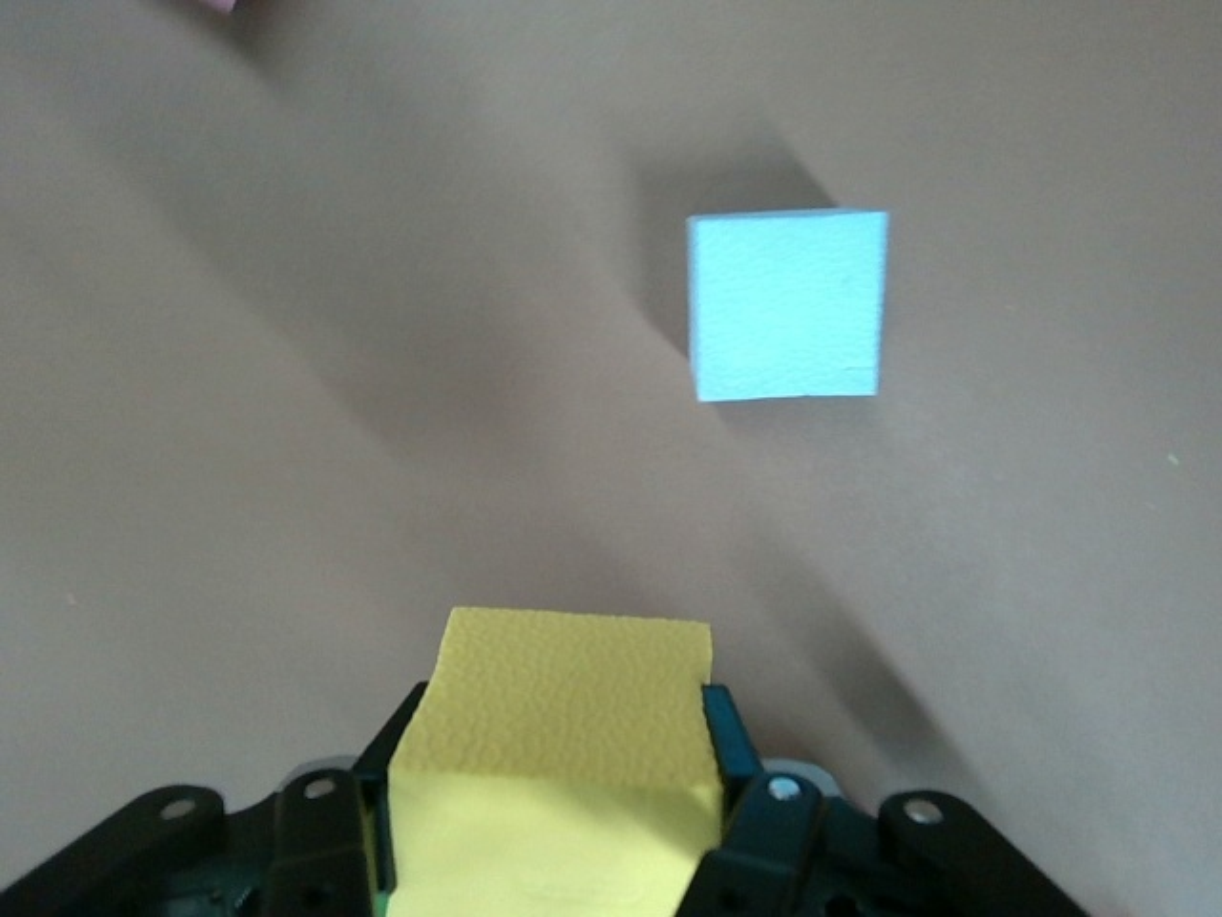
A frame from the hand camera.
(1) Across, is the light blue block at pixel (787,285) bigger than 4 cm?
A. No B. Yes
Solution: B.
(2) Which has the larger distance to the camera, the yellow block at pixel (558,788) or the light blue block at pixel (787,285)?
A. the light blue block B. the yellow block
Solution: A.
